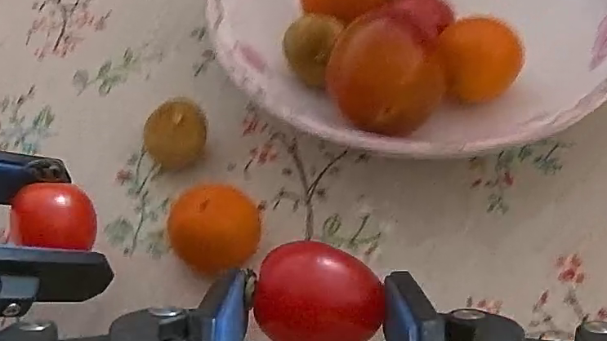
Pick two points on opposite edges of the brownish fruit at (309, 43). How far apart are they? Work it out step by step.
Physical size ~ 2.5 cm
Edge pixels: (298, 77), (319, 15)
Size in the image = sqrt((319 - 298)**2 + (77 - 15)**2) = 65 px
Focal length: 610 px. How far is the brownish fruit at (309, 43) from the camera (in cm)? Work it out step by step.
Depth = focal length * physical size / size in the image = 610 * 2.5 / 65 = 23.5 cm
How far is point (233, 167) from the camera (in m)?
0.234
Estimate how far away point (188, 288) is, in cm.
20.6
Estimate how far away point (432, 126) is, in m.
0.217
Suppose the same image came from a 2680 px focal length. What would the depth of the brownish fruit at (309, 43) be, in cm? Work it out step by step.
Depth = focal length * physical size / size in the image = 2680 * 2.5 / 65 = 103.1 cm
